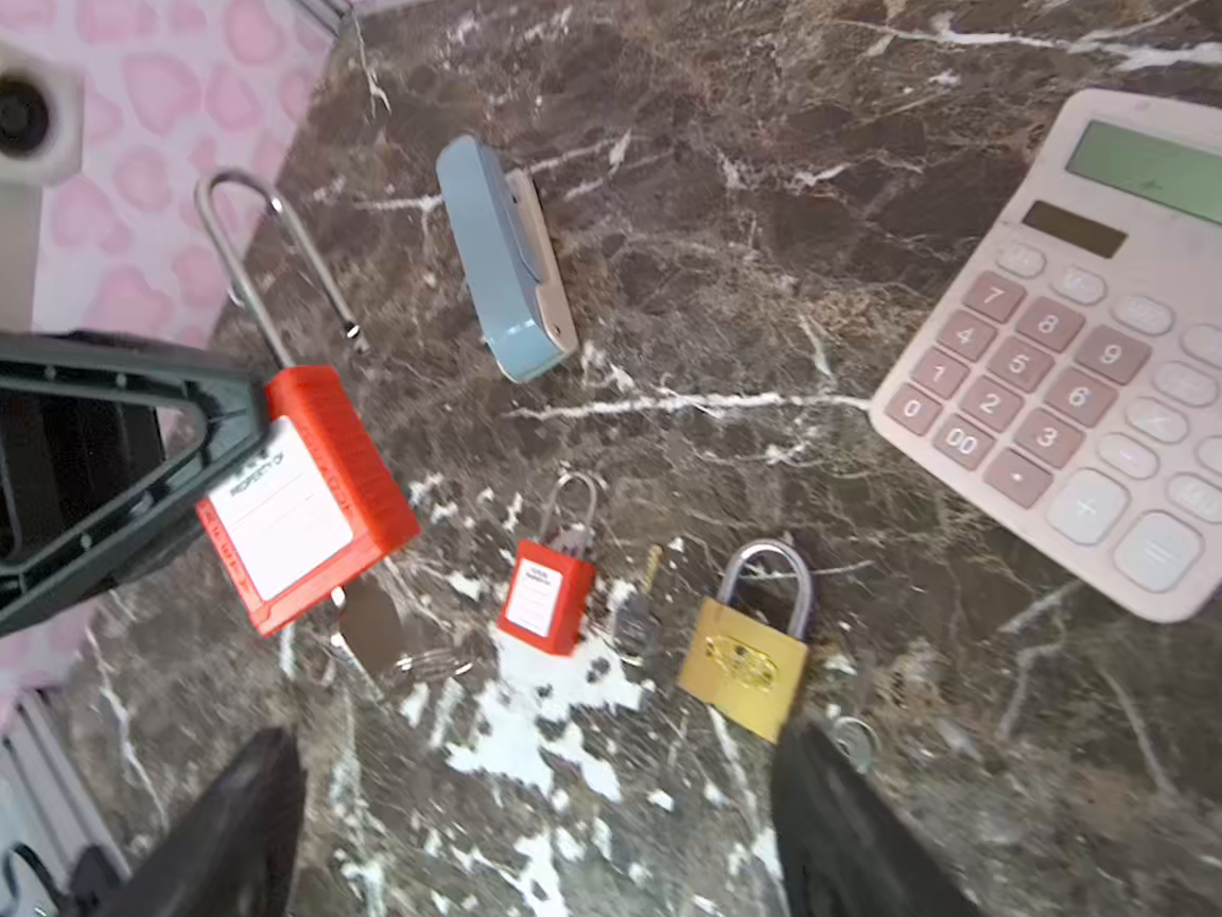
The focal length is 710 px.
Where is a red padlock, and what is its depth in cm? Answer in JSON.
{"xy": [552, 578], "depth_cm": 36.3}
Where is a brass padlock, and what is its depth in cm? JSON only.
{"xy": [743, 667], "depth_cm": 29.9}
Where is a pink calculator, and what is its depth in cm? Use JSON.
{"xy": [1217, 273], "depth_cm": 23.9}
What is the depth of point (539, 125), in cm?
51.8
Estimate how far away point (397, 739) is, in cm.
41.3
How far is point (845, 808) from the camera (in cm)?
7.4
